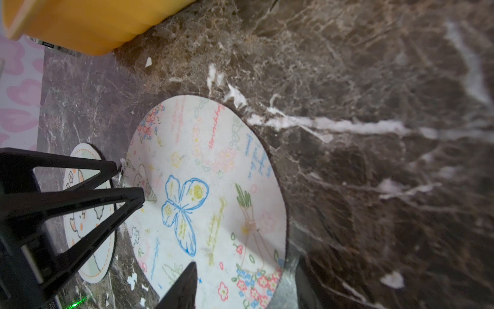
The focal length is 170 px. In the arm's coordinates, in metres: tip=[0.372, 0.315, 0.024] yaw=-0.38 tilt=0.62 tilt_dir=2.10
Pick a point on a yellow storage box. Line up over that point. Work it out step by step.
Yellow storage box: pixel (88, 26)
Where the gripper would land: (260, 236)
Gap right in the picture: about -0.138 m
Gap up in the picture: about 0.140 m
Picture right, in the arm's axes = (cos(yaw), sin(yaw)) = (cos(-0.38), sin(-0.38)) = (0.929, -0.371)
Picture up, in the arm's axes = (-sin(yaw), cos(yaw)) = (0.371, 0.929)
Move = gap right * picture right + gap up * picture up = -0.138 * (0.929, -0.371) + 0.140 * (0.371, 0.929) = (-0.076, 0.181) m
New position = tip + move = (0.372, 0.315) + (-0.076, 0.181) = (0.296, 0.496) m
Distance to move = sqrt((-0.076)^2 + 0.181^2) = 0.196 m
Lined up before moving (within 0.02 m)? 0.196 >= 0.02, so no
